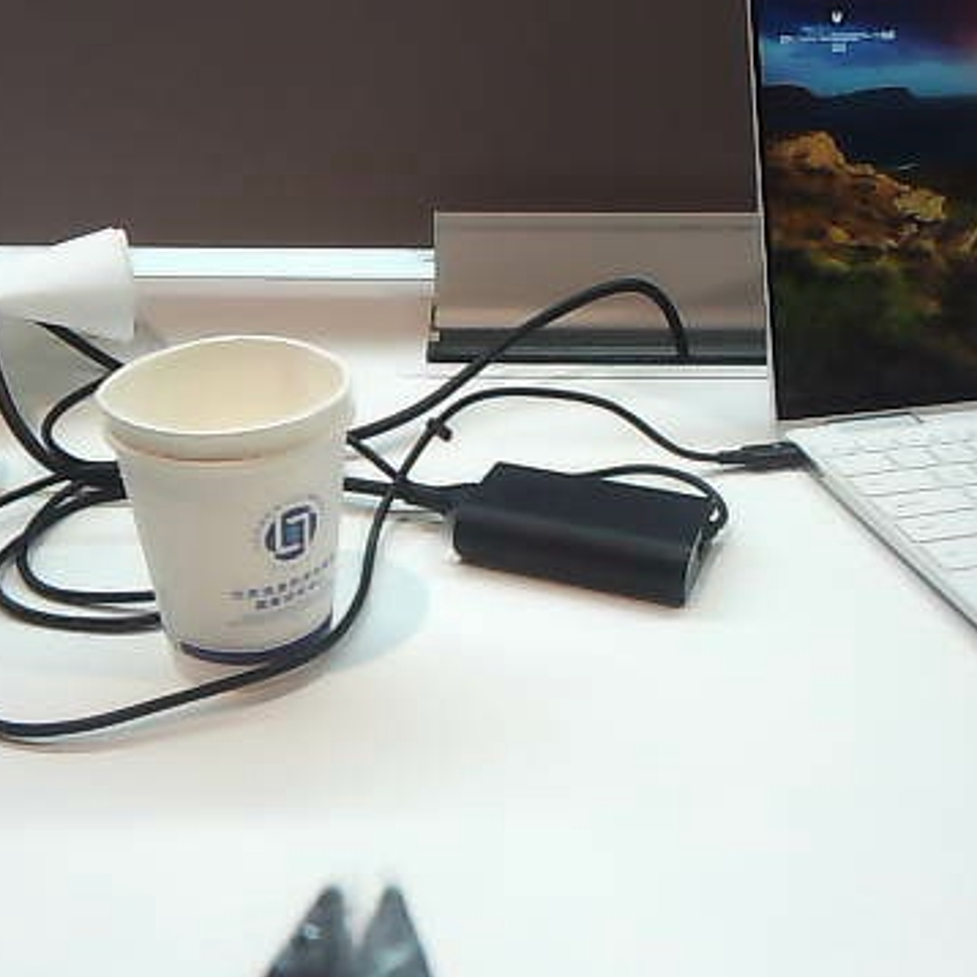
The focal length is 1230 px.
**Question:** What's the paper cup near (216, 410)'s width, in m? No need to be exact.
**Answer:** 0.06 metres

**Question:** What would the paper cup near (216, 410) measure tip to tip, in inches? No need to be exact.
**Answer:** 4 inches

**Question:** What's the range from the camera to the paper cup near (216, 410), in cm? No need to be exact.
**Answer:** 40 centimetres

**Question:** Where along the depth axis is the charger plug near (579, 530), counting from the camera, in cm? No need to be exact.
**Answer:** 45 centimetres

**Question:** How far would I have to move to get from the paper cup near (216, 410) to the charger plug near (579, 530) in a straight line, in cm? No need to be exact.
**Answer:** 14 centimetres

